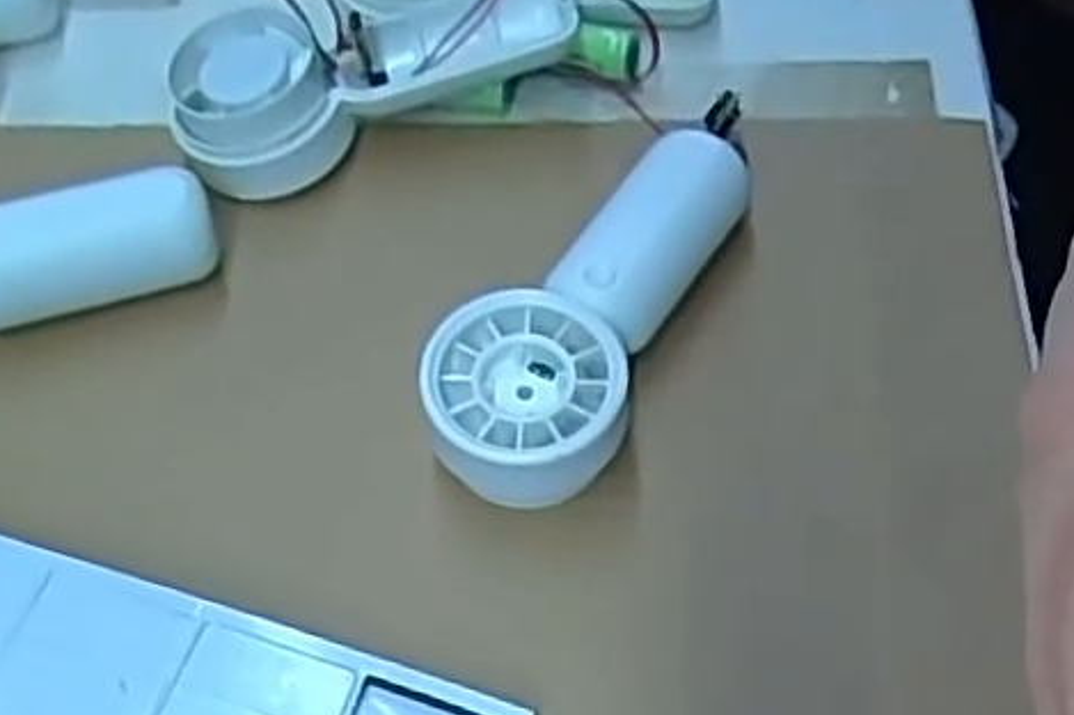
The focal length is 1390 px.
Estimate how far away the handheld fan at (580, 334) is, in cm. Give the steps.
Endpoints: (433, 450), (751, 179)
True span ≈ 10.4 cm
Apparent span = √((751 - 433)² + (450 - 179)²) = 418 px
Distance = focal length · true span / apparent span = 1390 · 10.4 / 418 = 34.6 cm
